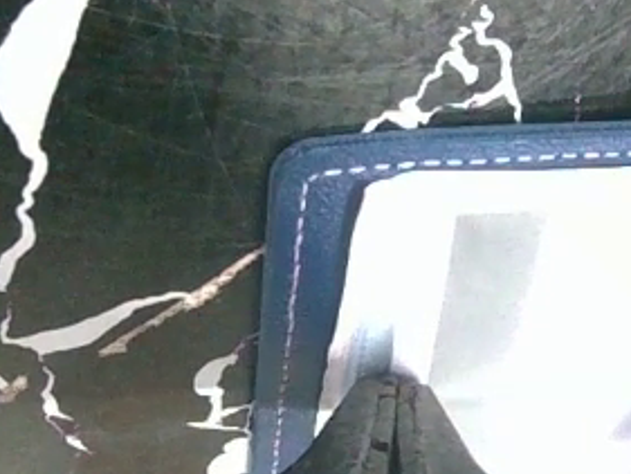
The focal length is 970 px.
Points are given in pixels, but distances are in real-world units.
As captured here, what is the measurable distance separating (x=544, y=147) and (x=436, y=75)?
0.065 feet

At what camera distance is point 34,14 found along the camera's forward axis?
0.302 ft

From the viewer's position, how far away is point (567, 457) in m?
0.17

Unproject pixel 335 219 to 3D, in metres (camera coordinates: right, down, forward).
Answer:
(0.003, -0.002, 0.122)

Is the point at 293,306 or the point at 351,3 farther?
the point at 293,306

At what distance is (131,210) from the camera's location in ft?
0.37

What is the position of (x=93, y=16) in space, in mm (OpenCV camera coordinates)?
(-20, -20, 94)

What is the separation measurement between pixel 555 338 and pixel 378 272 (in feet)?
0.11

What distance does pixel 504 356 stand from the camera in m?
0.15

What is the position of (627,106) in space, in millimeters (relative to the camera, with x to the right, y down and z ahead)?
(40, -17, 123)

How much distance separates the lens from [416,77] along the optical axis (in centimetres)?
11.0

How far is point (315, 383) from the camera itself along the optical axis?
146 millimetres

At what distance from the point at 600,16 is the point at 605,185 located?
0.03 meters

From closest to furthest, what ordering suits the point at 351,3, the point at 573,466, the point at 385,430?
the point at 351,3 → the point at 385,430 → the point at 573,466

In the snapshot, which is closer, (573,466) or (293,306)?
(293,306)

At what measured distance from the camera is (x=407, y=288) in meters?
0.13

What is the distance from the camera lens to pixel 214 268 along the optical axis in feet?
0.41

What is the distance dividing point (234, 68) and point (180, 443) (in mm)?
72

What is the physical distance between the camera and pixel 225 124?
108 mm

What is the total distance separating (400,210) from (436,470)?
0.116 ft

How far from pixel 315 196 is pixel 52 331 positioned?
1.48 inches

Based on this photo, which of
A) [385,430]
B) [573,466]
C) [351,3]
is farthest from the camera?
[573,466]
